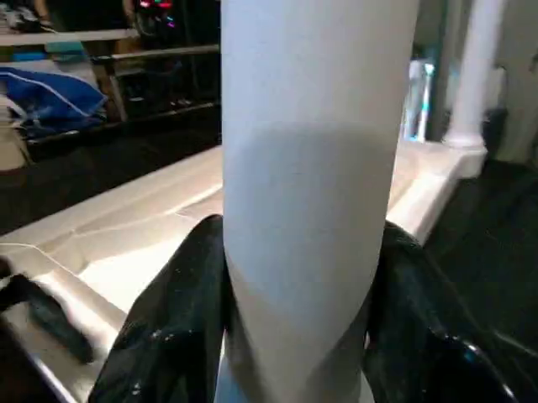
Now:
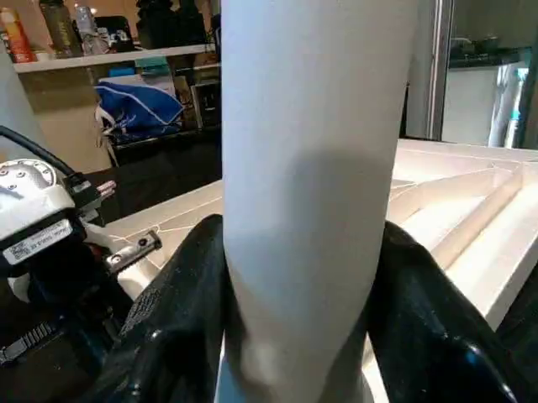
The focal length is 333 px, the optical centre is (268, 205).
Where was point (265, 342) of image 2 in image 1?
moved
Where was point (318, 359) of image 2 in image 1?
moved
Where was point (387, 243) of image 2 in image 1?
on the gripper
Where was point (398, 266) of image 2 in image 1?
on the gripper
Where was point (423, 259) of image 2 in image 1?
on the gripper
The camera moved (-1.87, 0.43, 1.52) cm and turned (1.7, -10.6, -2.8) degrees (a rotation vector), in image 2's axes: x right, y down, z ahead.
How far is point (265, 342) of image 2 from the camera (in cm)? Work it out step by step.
In image 1: it moved, so can't triangulate
Estimated depth ≈ 7.9 cm
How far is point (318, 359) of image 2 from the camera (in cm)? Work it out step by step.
In image 1: it moved, so can't triangulate
Estimated depth ≈ 8.0 cm
